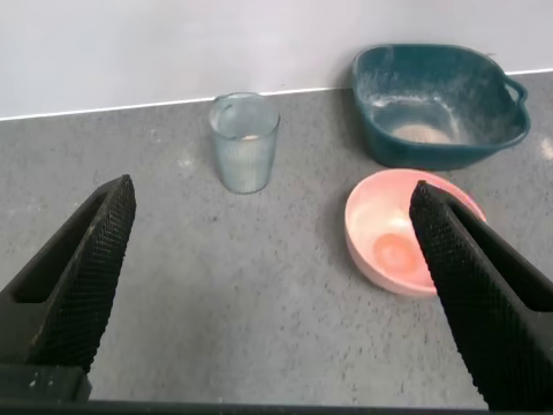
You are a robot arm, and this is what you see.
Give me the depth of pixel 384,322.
roughly 41.1 cm
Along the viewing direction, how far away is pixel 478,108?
roughly 56.7 cm
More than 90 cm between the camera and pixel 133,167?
no
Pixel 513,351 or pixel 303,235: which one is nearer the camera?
pixel 513,351
